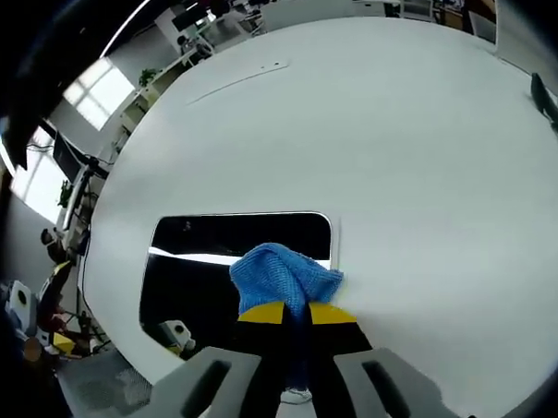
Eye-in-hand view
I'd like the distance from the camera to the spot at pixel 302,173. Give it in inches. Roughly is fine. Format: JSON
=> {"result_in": 7}
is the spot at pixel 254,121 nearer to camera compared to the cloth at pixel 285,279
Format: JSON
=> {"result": false}
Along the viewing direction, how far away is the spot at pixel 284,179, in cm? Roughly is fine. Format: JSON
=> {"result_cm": 18}
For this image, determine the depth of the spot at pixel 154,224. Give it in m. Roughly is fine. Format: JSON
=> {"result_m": 0.23}
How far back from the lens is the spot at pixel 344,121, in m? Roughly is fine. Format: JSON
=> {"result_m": 0.19}
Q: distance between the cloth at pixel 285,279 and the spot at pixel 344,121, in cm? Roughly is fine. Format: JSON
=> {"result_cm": 18}
